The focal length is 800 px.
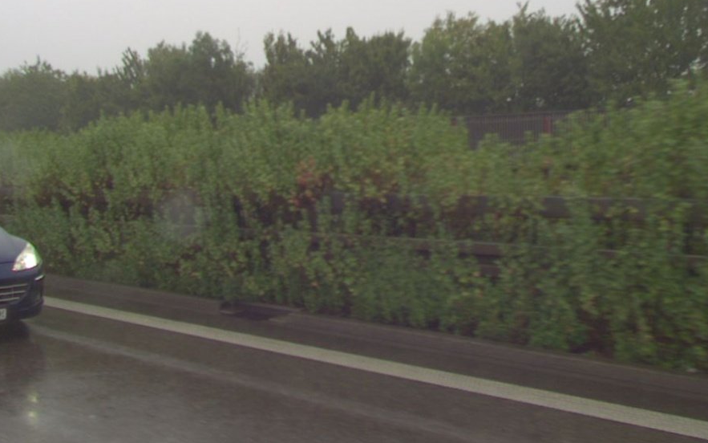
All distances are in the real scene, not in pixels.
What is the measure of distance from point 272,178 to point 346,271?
1.32m

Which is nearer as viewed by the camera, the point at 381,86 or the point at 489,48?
the point at 489,48

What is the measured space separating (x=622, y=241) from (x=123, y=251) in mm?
6268

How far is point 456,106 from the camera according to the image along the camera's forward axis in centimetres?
3227

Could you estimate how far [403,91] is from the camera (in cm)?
3641

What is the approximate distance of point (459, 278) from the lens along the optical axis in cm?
711

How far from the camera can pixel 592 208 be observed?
21.5 feet

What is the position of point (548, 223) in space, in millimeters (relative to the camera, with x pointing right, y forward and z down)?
(1755, 7296, 9)

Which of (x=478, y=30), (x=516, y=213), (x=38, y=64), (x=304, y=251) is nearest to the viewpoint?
(x=516, y=213)

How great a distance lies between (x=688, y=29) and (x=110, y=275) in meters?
28.2

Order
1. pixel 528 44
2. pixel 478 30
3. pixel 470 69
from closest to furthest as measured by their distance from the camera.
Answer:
pixel 528 44
pixel 470 69
pixel 478 30

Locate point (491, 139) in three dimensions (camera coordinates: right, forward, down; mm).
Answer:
(1370, 8044, -806)

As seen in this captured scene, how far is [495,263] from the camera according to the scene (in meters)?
7.15

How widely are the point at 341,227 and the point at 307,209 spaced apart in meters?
0.41

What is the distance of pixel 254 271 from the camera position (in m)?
8.73

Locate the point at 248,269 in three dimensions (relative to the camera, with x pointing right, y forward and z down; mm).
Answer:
(-1141, 8701, 494)

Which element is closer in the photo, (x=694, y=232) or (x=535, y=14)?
(x=694, y=232)

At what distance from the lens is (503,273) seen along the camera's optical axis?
7084 millimetres

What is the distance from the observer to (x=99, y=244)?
10.3 m

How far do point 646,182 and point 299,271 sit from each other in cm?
354

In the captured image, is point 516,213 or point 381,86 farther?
point 381,86

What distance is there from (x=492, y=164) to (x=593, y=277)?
1962 millimetres

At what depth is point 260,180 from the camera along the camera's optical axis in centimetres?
856
